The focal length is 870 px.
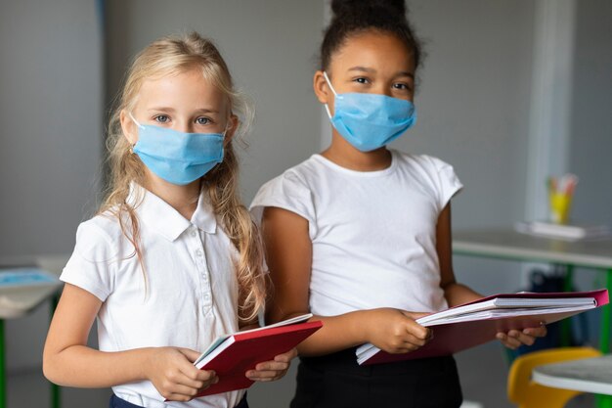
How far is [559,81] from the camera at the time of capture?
5.55 metres

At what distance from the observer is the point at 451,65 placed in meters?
5.10

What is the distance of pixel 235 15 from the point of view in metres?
3.85

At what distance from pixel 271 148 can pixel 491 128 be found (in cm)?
202

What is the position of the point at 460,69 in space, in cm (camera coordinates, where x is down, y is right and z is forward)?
(-79, 91, 515)

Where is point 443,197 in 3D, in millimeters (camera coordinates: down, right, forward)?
(-14, 277, 1764)

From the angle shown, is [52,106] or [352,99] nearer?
[352,99]

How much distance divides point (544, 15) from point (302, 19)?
2.23 metres

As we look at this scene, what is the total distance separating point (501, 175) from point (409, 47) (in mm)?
3961

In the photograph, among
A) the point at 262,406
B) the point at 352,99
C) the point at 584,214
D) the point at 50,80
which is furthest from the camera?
the point at 584,214

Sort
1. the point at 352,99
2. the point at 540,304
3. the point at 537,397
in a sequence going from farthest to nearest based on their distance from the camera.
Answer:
the point at 537,397 → the point at 352,99 → the point at 540,304

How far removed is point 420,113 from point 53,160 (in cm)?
210

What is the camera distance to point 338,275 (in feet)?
5.32

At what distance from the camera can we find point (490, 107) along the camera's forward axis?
5.37 metres

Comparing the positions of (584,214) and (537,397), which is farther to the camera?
(584,214)

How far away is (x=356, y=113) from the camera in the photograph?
1641 millimetres

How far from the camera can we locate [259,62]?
12.8 ft

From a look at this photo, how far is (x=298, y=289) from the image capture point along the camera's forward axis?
160 cm

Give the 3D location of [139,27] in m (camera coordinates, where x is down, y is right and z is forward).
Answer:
(-0.76, -0.72, 3.77)

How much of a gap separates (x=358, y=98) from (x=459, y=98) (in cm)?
362

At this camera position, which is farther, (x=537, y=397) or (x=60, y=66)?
(x=60, y=66)

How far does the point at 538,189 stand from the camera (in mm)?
5723

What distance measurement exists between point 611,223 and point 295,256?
4.34m
